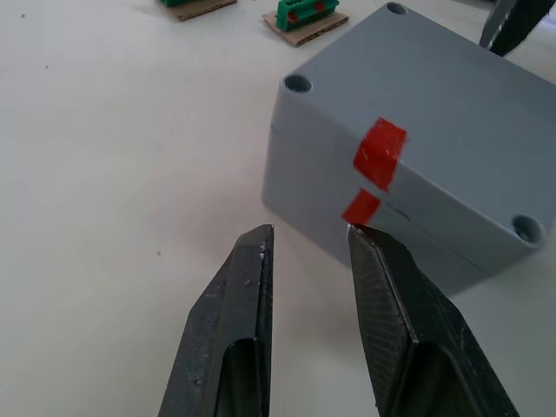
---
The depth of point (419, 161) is 3.3 inches.
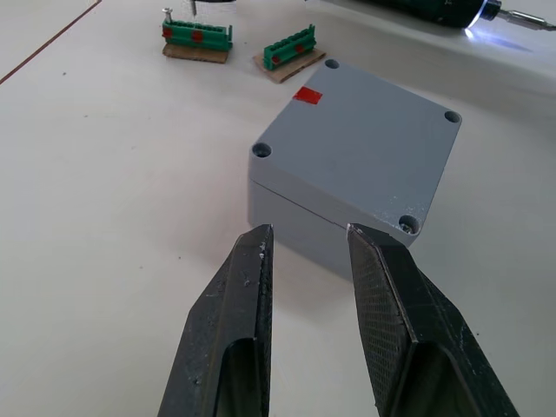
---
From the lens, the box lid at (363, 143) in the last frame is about 5.5 inches away.
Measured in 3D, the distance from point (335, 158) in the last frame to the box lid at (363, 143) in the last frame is 0.6 inches.
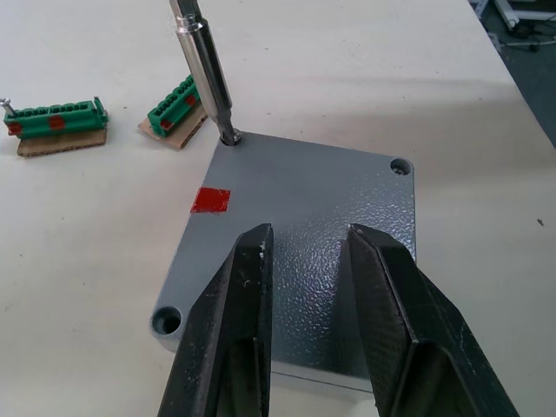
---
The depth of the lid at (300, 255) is 4.1 inches.
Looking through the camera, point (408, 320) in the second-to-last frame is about 2.4 inches away.
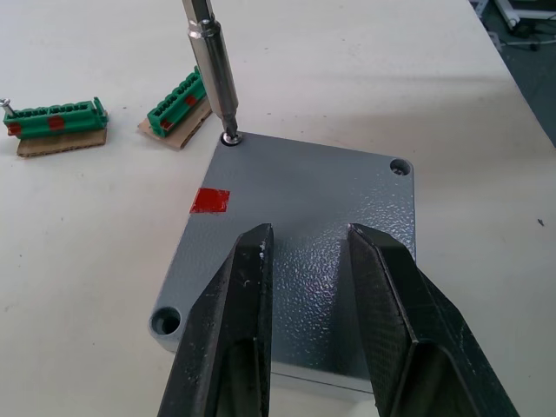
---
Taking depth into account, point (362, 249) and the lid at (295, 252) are 1.0 inches apart.
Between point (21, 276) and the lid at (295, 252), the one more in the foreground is the lid at (295, 252).
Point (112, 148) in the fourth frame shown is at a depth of 7.4 inches.
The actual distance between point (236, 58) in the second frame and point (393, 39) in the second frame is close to 5.2 inches.
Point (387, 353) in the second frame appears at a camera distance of 2.6 inches.
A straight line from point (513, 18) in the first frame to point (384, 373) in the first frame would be 6.1 inches long.
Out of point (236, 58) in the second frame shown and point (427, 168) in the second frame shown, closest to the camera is point (427, 168) in the second frame shown.
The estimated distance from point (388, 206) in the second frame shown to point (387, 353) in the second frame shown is 2.7 inches.
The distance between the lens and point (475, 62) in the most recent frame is 9.5 inches.
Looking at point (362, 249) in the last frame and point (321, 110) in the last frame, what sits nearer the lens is point (362, 249) in the last frame.
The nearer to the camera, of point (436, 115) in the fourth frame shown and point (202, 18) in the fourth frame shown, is point (202, 18) in the fourth frame shown.
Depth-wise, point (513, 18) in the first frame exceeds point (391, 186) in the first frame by 2.1 inches.
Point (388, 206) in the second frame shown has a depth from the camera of 4.9 inches.
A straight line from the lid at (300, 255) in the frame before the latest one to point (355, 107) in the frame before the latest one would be 5.4 inches long.
